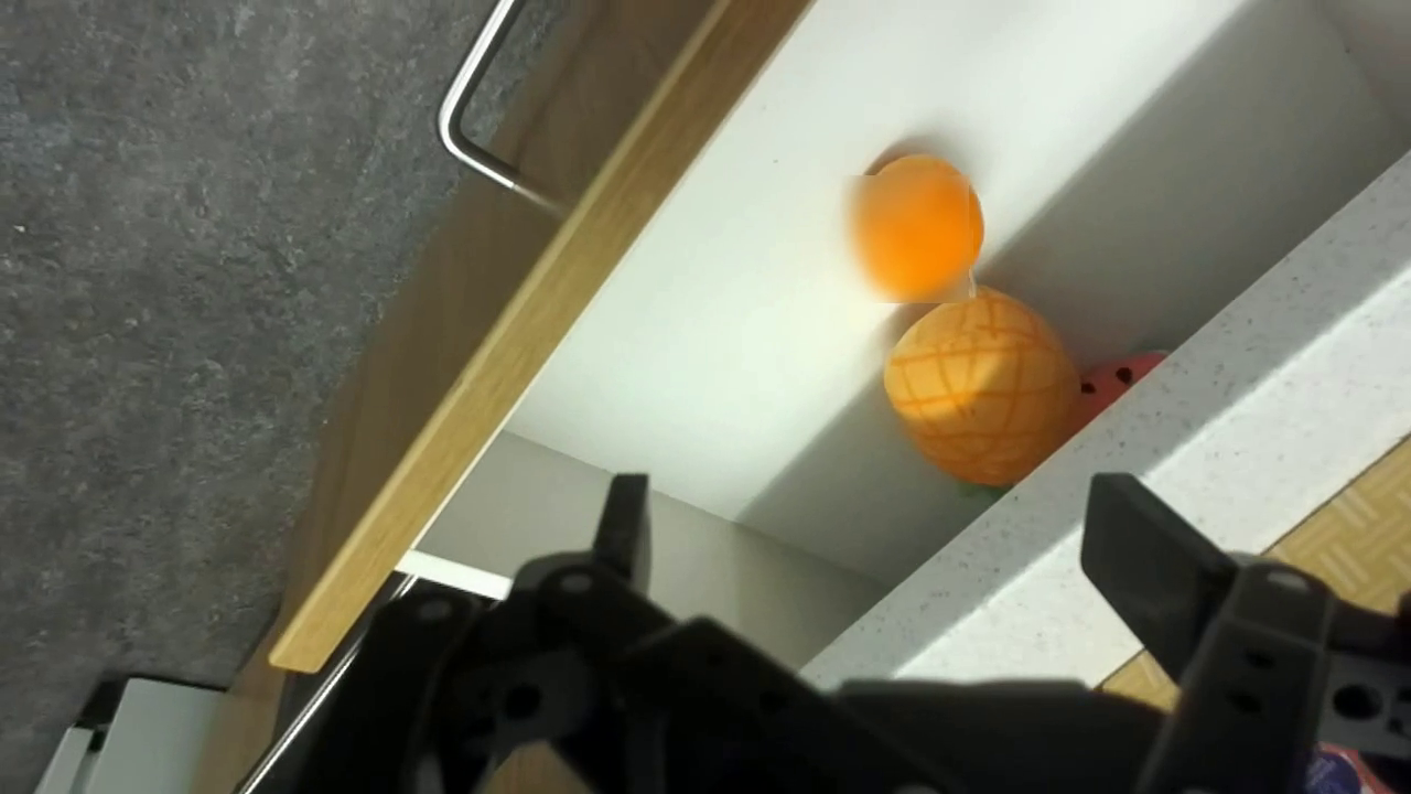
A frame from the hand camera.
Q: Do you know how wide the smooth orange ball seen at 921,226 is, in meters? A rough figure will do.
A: 0.05
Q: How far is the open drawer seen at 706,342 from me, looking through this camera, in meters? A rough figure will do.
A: 0.38
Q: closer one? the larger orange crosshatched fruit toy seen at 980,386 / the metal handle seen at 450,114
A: metal handle
